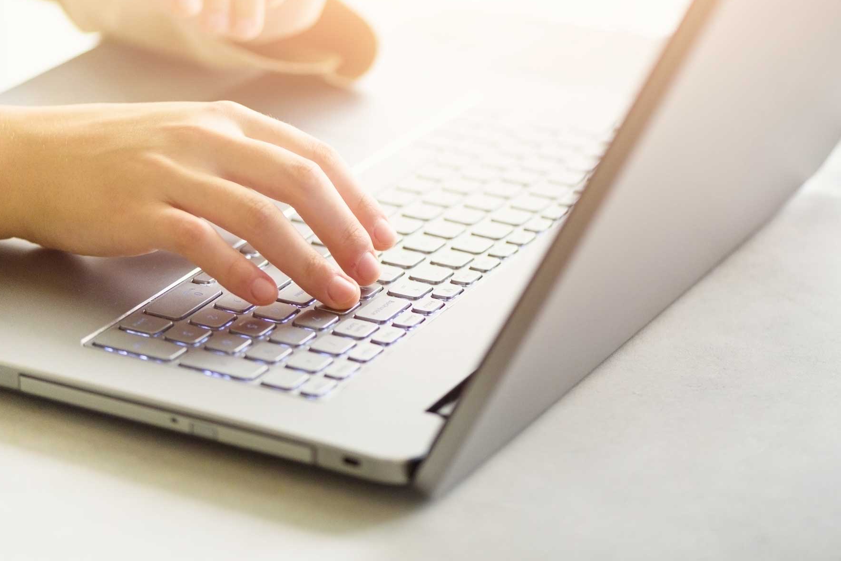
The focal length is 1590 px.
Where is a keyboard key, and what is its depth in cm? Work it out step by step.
Position in the image: (138, 344)
Endpoints: (94, 337), (183, 352)
Size in the image = √((183 - 94)² + (352 - 337)²) = 90 px
Real size ≈ 3.4 cm
Depth = focal length × real size / size in the image = 1590 × 3.4 / 90 = 60.1 cm
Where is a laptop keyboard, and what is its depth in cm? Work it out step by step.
Position in the image: (418, 273)
Endpoints: (104, 349), (608, 140)
Size in the image = √((608 - 104)² + (349 - 140)²) = 546 px
Real size ≈ 22.5 cm
Depth = focal length × real size / size in the image = 1590 × 22.5 / 546 = 65.5 cm
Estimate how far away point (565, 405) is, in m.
0.590
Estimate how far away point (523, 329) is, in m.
0.508
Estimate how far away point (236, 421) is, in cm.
54.9
